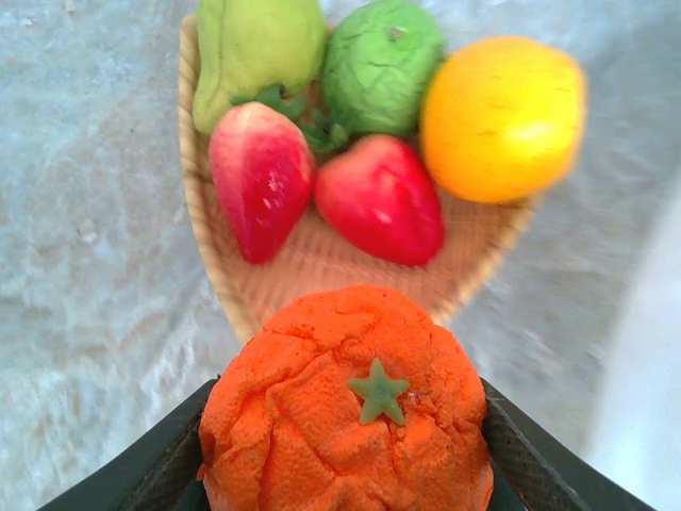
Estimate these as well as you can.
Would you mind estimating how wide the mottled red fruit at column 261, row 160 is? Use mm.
Around 49 mm
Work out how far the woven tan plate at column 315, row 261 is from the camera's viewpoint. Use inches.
Around 9.1 in
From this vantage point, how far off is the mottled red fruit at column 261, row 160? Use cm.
Around 18.6 cm
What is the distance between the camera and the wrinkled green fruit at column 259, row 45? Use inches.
Around 7.6 in
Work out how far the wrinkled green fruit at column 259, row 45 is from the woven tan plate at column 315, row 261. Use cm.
Around 11.0 cm
